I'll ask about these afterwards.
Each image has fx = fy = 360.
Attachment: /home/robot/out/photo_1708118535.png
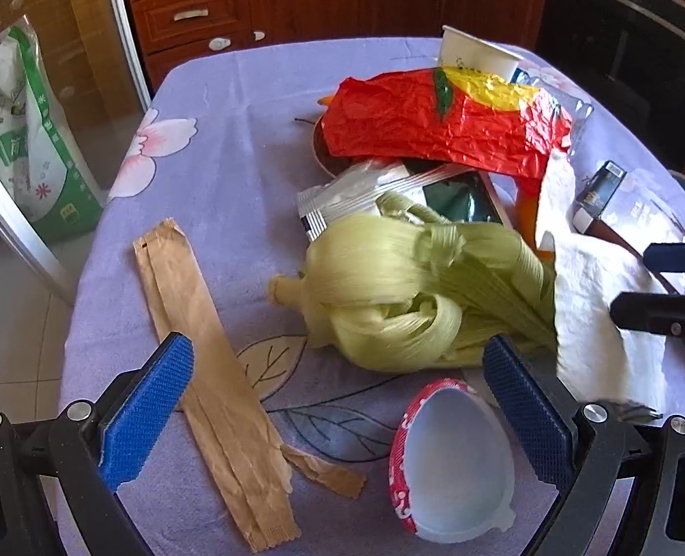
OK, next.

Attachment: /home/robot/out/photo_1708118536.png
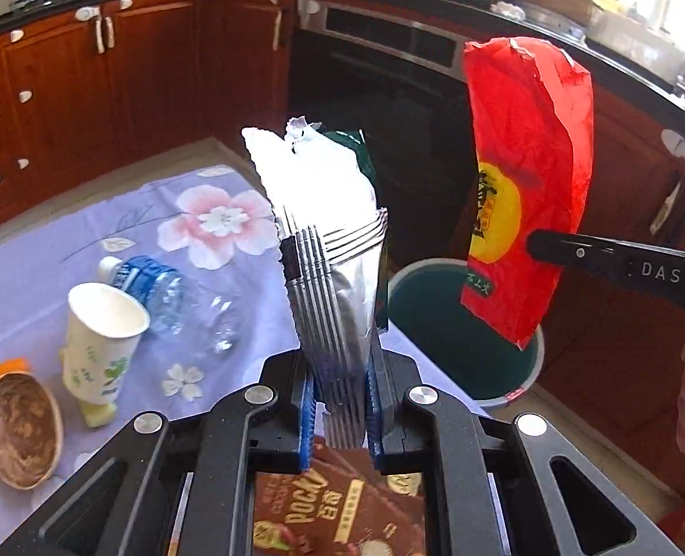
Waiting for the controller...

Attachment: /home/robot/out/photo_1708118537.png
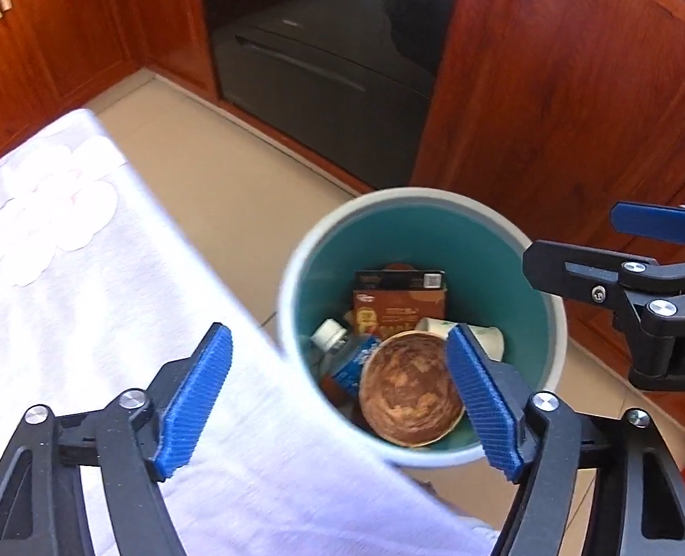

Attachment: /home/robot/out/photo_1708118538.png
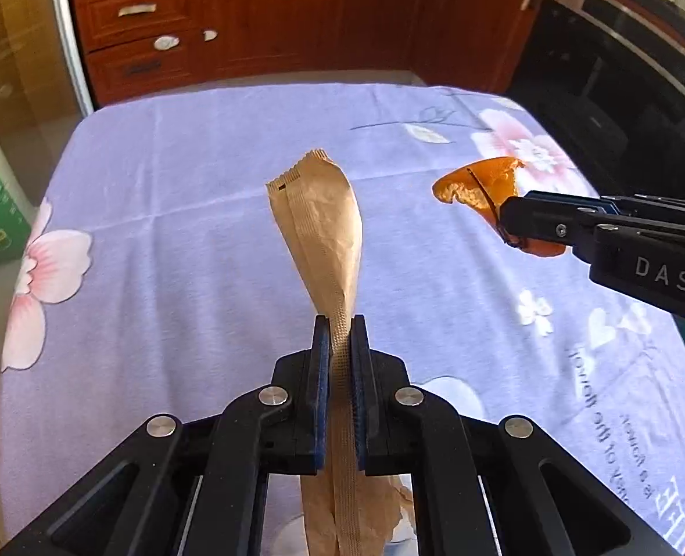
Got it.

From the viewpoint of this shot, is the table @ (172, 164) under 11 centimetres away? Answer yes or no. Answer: No
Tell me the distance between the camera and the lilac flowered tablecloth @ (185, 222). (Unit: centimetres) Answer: 24.2
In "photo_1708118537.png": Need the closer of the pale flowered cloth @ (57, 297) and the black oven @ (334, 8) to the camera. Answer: pale flowered cloth
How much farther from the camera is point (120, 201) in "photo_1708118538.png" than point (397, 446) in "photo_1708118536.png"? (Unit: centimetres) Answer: 17.6
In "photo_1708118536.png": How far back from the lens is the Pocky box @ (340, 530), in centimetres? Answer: 19.9
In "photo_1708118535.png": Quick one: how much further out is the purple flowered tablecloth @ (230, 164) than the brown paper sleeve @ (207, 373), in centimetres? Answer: 9.7
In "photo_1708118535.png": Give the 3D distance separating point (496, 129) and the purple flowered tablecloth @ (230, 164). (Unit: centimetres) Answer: 19.8
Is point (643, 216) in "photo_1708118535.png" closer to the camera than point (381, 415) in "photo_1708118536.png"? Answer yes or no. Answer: No
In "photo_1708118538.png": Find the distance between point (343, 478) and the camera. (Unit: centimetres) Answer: 9.5
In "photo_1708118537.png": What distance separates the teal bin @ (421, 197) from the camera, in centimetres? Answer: 30.7
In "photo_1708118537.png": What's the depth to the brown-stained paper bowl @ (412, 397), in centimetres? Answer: 32.0
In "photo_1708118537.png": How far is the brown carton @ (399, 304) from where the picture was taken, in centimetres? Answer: 38.7
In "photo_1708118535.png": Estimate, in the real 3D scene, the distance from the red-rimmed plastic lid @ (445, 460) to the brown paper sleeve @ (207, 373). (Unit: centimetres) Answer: 11.9
